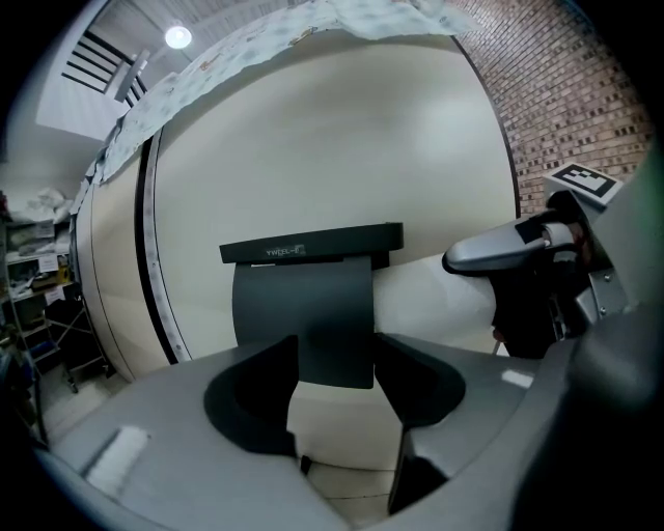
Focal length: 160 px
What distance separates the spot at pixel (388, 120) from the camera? 170 mm
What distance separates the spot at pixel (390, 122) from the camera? 170 mm
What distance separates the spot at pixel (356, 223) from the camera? 207 mm
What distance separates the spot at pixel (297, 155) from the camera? 206 mm
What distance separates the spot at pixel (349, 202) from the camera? 204 mm
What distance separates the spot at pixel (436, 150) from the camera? 165 mm
